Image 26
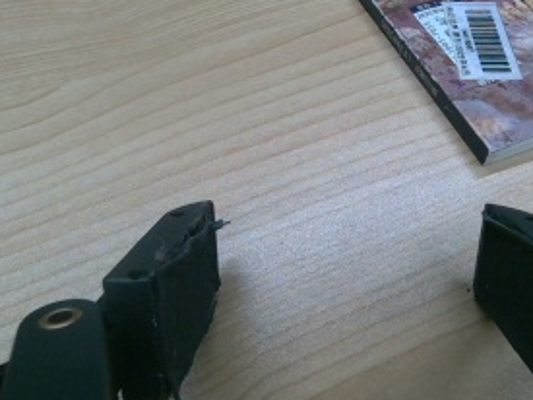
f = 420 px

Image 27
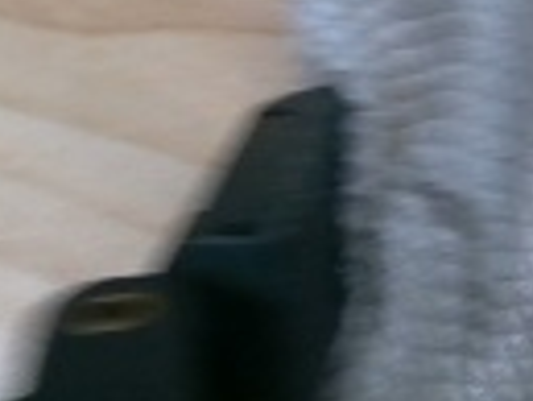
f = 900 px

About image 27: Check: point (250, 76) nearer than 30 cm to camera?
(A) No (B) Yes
(B) Yes
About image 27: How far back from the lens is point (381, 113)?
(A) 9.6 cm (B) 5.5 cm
(A) 9.6 cm
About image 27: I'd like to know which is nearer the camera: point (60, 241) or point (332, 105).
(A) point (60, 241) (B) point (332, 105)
(B) point (332, 105)
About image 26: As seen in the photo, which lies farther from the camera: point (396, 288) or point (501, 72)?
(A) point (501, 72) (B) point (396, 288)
(A) point (501, 72)
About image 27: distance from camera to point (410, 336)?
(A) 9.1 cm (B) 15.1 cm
(A) 9.1 cm
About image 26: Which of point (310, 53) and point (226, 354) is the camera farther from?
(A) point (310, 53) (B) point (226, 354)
(A) point (310, 53)
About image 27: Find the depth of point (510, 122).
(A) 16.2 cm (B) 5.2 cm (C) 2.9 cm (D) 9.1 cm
(D) 9.1 cm
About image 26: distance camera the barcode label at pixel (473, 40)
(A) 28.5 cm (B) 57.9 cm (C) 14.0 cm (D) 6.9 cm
(C) 14.0 cm
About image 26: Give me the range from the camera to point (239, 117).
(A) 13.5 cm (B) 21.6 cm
(A) 13.5 cm
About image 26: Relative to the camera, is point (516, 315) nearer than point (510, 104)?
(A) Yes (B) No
(A) Yes
